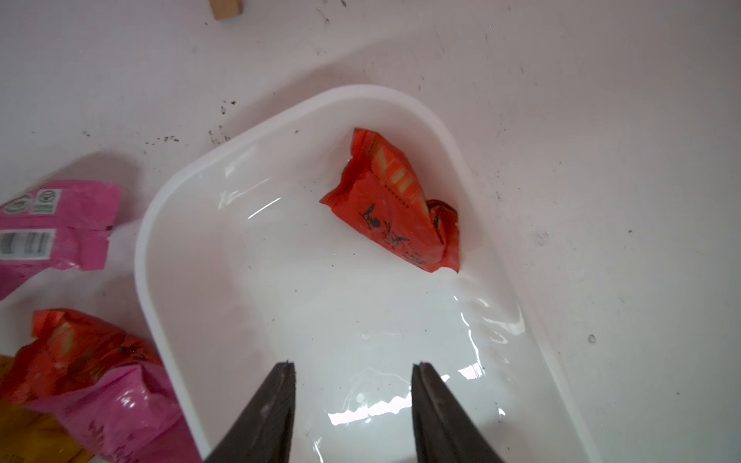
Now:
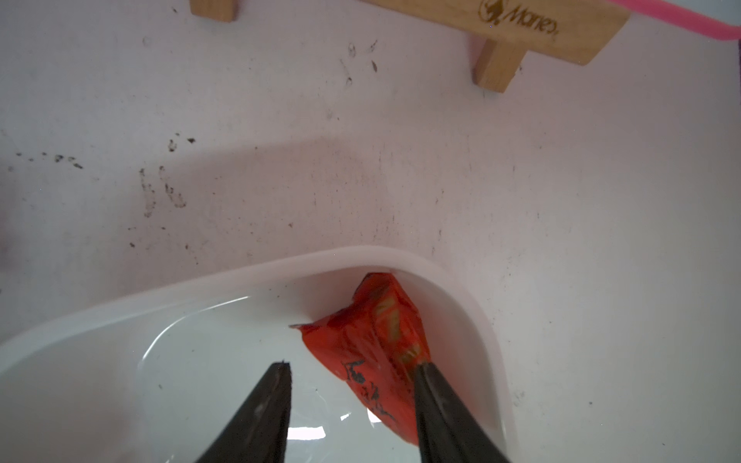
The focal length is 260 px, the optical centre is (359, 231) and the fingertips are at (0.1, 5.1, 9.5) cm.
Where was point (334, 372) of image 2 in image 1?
[360, 230]
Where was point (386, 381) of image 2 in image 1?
[394, 214]
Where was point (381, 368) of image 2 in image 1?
[387, 203]
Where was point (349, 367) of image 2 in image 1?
[367, 217]
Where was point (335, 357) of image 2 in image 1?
[356, 214]
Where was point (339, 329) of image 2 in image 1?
[352, 187]
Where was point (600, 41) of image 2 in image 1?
out of view
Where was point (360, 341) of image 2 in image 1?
[367, 188]
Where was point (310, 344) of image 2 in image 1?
[339, 213]
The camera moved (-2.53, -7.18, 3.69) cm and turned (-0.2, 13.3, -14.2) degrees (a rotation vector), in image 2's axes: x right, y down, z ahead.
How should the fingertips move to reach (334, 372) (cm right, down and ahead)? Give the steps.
In image 1: (360, 230)
Lens distortion: small
Corrected for the turn = (360, 230) rotated by (0.2, -13.3, 14.2) degrees = (300, 222)
Disparity in y = 222 - 372 = -150 px
Pixels from centre = 222 - 231 = -9 px
Depth = (focal length * move down - pixels from centre * move ahead) / disparity = (260 * (-7.18) - (-9) * 3.69) / (-150) = (-1866.8 - (-33.21)) / (-150) = -1833.59 / (-150) = 12.2 cm
Right of the camera: about -1.2 cm
Down from the camera: about 6.2 cm
Offset = (right, down, depth) - fingertips = (-1.2, 6.2, 12.2) - (0.1, 5.1, 9.5) = (-1.3, 1.1, 2.7) cm
Would the fingertips close on that exact spot? no
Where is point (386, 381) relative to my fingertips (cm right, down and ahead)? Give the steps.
In image 1: (394, 214)
Lens distortion: small
Corrected for the turn = (394, 214) rotated by (0.2, -13.3, 14.2) degrees = (337, 215)
Disparity in y = 215 - 381 = -166 px
Pixels from centre = 215 - 231 = -16 px
Depth = (focal length * move down - pixels from centre * move ahead) / disparity = (260 * (-7.18) - (-16) * 3.69) / (-166) = (-1866.8 - (-59.04)) / (-166) = -1807.76 / (-166) = 10.9 cm
Right of the camera: about 1.1 cm
Down from the camera: about 5.9 cm
Offset = (right, down, depth) - fingertips = (1.1, 5.9, 10.9) - (0.1, 5.1, 9.5) = (1.0, 0.8, 1.4) cm
Would the fingertips close on that exact spot? maybe
